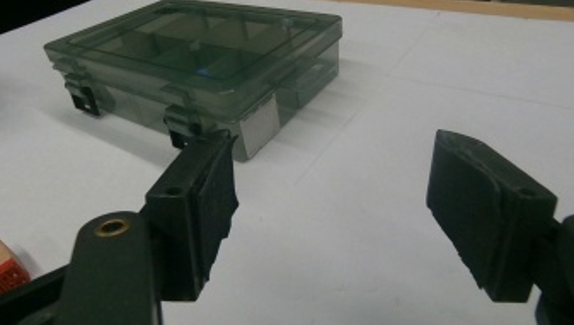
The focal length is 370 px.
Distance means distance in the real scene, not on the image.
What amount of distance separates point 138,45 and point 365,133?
200 mm

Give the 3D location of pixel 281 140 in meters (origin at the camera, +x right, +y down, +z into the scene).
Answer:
(-0.003, -0.015, 0.242)

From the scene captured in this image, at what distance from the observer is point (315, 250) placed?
175 mm

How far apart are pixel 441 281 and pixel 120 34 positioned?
30.3cm

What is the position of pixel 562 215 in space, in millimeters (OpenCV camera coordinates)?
(133, 25, 172)

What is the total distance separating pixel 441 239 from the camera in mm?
171

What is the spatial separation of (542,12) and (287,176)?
363 millimetres

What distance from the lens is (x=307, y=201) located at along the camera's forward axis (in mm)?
199

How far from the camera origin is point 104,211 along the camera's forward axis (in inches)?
8.42

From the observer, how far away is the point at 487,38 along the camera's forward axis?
32.0 centimetres

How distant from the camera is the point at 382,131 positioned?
9.32 inches

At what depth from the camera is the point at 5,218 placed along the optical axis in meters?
0.220

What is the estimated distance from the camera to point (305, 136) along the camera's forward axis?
0.242 m

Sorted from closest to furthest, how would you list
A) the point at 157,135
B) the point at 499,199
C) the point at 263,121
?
the point at 499,199 → the point at 263,121 → the point at 157,135

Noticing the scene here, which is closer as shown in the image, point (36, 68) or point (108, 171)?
point (108, 171)

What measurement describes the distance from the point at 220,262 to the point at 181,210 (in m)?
0.112

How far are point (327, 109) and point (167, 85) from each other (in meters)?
0.109

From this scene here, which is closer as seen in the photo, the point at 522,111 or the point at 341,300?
the point at 341,300

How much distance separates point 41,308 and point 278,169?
161mm

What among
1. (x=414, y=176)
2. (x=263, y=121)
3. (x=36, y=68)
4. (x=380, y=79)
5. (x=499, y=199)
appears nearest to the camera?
(x=499, y=199)

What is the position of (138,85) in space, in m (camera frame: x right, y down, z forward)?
(-0.095, -0.049, 0.239)

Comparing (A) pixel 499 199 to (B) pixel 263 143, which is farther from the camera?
(B) pixel 263 143

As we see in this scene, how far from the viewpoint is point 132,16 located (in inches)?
13.11
